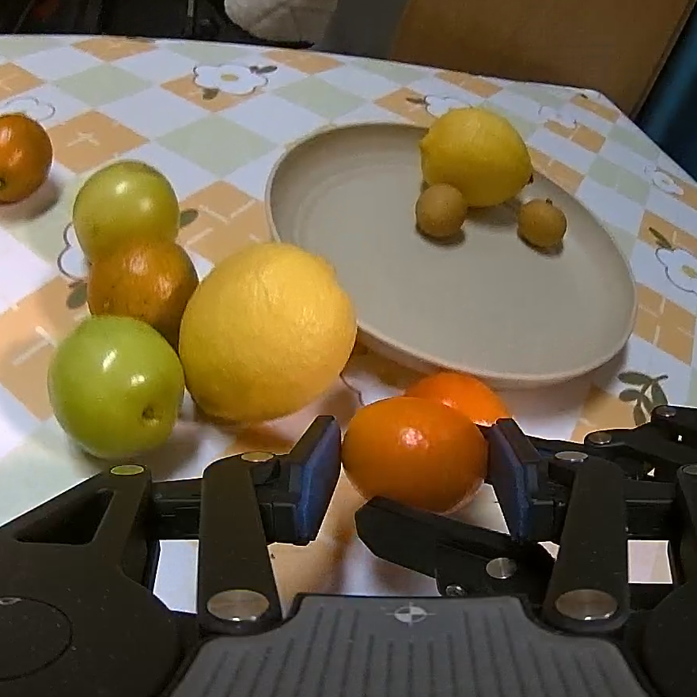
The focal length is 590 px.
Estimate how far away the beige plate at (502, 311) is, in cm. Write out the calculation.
Real size ≈ 18.6 cm
Opposite edges: (268, 187), (629, 331)
Apparent size = √((629 − 268)² + (331 − 187)²) = 389 px
Depth = focal length × real size ÷ apparent size = 590 × 18.6 ÷ 389 = 28.2 cm
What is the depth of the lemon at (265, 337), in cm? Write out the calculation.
Real size ≈ 5.4 cm
Opposite edges: (222, 262), (304, 406)
Apparent size = √((304 − 222)² + (406 − 262)²) = 166 px
Depth = focal length × real size ÷ apparent size = 590 × 5.4 ÷ 166 = 19.2 cm
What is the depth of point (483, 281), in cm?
30.1
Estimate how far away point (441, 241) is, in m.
0.312
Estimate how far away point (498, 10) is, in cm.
63.1
